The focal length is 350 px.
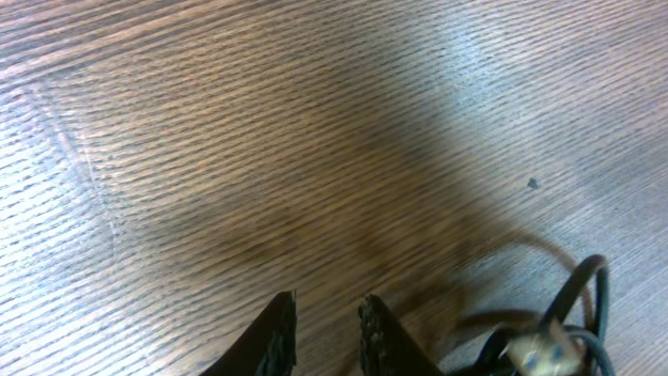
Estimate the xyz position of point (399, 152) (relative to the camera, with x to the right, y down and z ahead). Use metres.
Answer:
(0.023, -0.013, 0.125)

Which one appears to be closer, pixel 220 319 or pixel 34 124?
pixel 34 124

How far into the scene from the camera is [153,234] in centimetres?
9.9

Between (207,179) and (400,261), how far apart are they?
0.247 ft

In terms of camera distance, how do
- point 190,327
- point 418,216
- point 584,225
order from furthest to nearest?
point 584,225 → point 418,216 → point 190,327

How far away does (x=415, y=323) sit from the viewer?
0.139 metres

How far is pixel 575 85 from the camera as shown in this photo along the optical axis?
15.3 cm

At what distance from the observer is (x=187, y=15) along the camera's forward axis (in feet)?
0.310

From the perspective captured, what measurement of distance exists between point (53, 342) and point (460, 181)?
14.1 centimetres

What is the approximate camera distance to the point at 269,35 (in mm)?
103

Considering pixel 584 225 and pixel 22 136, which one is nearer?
pixel 22 136

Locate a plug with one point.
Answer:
(538,355)

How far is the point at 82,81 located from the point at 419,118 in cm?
10.3

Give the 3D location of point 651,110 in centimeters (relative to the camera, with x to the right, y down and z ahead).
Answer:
(16.2, -3.9, 17.5)

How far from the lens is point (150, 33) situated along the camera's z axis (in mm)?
92

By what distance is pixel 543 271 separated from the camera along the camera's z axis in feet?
0.534

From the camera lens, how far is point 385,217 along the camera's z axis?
0.127 metres

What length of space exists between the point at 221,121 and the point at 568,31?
0.486 ft
